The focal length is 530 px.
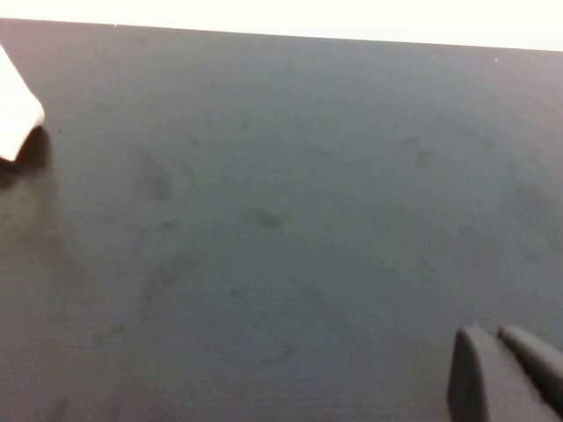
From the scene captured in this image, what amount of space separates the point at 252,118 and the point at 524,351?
0.361m

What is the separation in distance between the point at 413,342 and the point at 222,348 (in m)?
0.101

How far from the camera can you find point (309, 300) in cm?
30.0

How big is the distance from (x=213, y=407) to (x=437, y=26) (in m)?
0.495

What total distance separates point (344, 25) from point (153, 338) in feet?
1.427

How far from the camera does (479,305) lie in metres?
0.305

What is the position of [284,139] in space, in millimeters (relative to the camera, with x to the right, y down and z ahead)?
(4, -65, 418)

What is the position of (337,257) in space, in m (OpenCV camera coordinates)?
(0.035, 0.021, 0.326)

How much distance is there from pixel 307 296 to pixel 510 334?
0.640 ft

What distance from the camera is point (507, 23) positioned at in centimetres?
58.9

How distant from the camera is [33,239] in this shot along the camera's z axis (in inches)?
12.57

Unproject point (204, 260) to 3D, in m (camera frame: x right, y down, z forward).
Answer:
(-0.045, 0.023, 0.316)

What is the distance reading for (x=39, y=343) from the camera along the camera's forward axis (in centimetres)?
26.7

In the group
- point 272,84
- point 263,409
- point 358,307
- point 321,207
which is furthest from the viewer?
point 272,84

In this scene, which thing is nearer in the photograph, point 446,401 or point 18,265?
point 446,401

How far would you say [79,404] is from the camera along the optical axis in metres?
0.245

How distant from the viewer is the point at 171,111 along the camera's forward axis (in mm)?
437

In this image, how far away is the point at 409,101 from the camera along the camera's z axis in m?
0.476

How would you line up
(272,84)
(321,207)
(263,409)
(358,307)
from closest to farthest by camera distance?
(263,409)
(358,307)
(321,207)
(272,84)

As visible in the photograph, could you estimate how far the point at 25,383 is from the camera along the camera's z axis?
25.1cm

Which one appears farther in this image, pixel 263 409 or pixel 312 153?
pixel 312 153

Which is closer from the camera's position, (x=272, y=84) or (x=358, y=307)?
(x=358, y=307)

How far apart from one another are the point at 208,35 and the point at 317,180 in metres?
0.255
